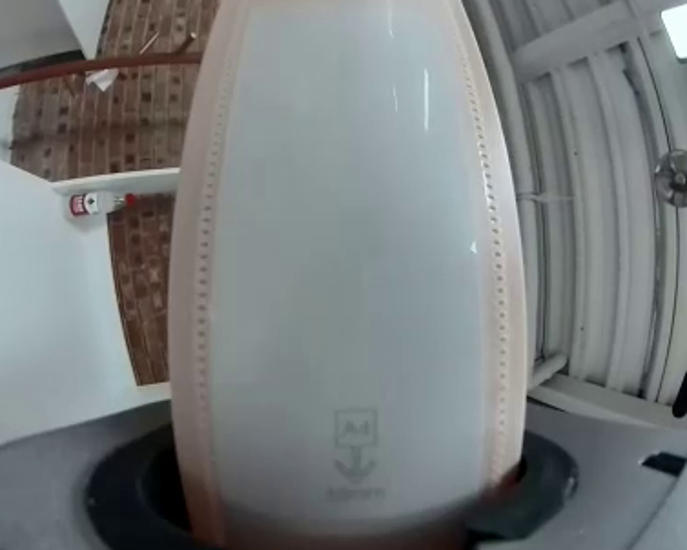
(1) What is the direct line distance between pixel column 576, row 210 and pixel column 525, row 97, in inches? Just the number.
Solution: 30.8
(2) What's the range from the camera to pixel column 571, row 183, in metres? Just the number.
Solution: 1.251
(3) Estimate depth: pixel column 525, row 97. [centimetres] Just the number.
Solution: 134.3
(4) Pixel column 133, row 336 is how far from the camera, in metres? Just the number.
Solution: 0.912
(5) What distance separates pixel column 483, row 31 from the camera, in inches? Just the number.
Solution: 41.5
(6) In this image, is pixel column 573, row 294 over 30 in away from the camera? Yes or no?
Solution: yes
